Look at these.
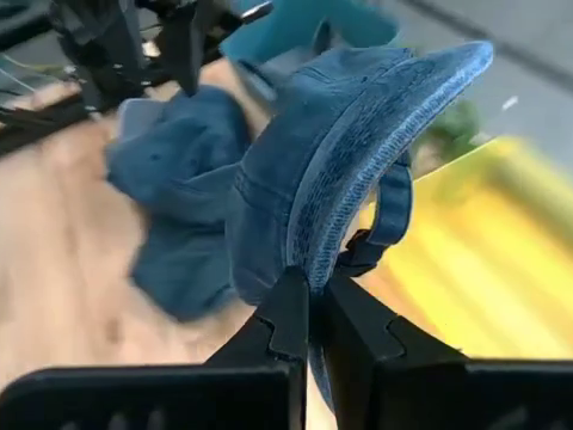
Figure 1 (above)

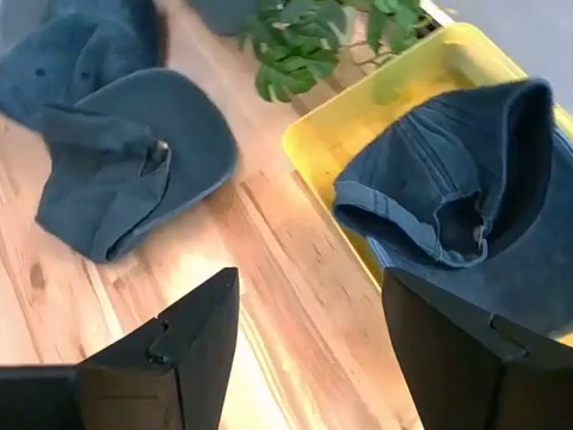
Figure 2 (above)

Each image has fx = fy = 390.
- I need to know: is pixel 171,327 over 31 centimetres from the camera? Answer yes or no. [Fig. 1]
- yes
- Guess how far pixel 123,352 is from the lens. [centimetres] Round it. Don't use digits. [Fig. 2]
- six centimetres
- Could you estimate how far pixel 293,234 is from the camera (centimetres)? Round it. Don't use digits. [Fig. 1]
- eleven centimetres
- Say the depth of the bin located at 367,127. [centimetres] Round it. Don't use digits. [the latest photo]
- thirty-eight centimetres
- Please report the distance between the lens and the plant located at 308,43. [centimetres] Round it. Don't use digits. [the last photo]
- thirty-three centimetres
